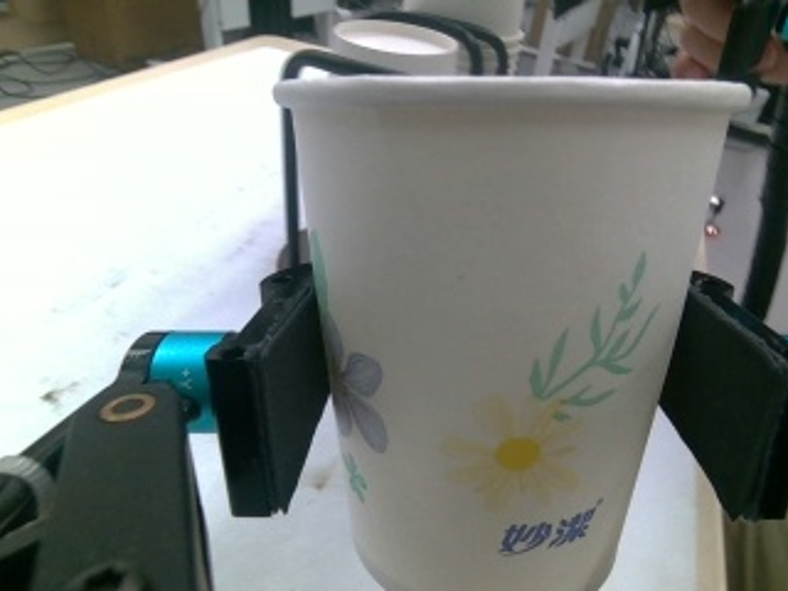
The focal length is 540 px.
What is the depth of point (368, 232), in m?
0.069
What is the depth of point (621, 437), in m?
0.082
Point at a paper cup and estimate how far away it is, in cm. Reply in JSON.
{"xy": [407, 48], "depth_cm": 21.6}
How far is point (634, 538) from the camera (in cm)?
20.3
